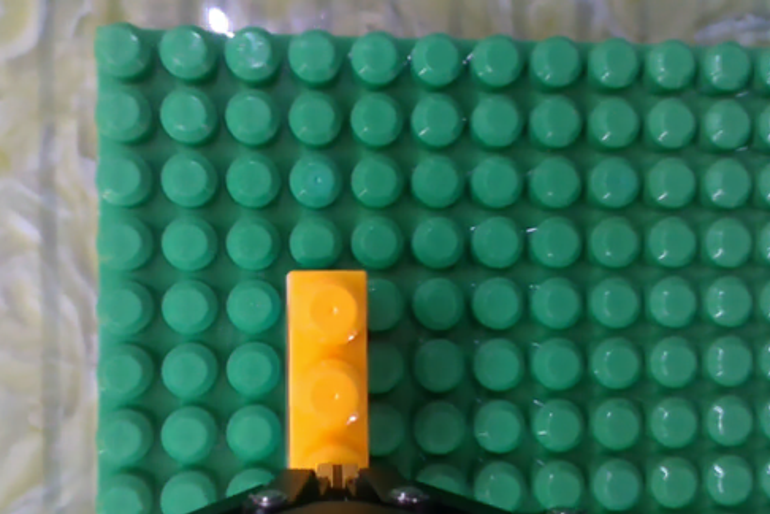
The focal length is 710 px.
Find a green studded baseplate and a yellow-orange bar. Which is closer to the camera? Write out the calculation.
Green studded baseplate: at (553, 181), depth ≈ 37.3 cm
Yellow-orange bar: at (327, 294), depth ≈ 26.8 cm
Compare the depths: 26.8 < 37.3
Answer: yellow-orange bar
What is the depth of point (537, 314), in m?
0.372
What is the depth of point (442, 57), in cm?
36.5
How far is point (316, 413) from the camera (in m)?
0.266
